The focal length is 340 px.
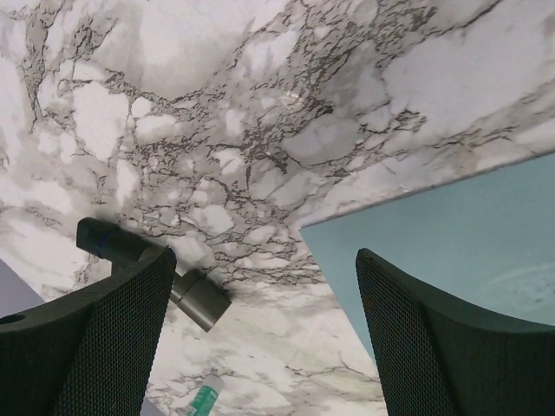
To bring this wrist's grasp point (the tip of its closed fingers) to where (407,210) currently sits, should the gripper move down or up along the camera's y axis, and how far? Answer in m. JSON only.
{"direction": "up", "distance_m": 0.020}

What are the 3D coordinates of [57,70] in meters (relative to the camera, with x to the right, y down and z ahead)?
(-0.138, -0.087, 0.207)

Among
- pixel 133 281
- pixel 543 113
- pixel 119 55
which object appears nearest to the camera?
pixel 133 281

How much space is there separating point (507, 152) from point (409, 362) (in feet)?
0.35

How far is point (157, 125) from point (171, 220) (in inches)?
2.74

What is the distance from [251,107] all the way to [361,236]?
9.2 centimetres

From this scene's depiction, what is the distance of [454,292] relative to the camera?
0.19 m

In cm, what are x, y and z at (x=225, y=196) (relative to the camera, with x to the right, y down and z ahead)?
(-3.4, -1.0, 21.2)

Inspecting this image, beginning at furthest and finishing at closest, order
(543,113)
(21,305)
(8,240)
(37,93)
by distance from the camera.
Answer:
1. (21,305)
2. (8,240)
3. (37,93)
4. (543,113)

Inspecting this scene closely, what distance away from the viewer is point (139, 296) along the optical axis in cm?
11.2

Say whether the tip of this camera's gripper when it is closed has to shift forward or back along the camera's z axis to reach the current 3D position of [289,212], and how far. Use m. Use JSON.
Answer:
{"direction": "forward", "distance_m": 0.052}

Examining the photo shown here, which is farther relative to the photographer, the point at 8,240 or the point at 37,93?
the point at 8,240

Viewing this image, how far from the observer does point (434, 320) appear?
3.00 inches

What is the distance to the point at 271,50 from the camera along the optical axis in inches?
6.20

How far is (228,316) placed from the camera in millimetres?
275

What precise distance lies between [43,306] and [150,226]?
170 mm

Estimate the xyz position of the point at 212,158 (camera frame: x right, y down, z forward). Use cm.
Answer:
(-4.0, -3.2, 20.1)

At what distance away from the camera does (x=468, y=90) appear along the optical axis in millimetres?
138

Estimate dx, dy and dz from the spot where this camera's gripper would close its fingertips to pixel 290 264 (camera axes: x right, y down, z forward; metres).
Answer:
(0.013, 0.015, 0.073)

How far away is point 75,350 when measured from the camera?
0.08 m

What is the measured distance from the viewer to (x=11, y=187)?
0.952ft

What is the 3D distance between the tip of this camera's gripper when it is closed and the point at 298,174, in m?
0.06

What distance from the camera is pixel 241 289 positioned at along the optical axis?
0.25 m

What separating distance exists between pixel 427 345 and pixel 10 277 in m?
0.49

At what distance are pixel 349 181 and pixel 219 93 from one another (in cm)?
8.2

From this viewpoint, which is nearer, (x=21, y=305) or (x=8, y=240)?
(x=8, y=240)
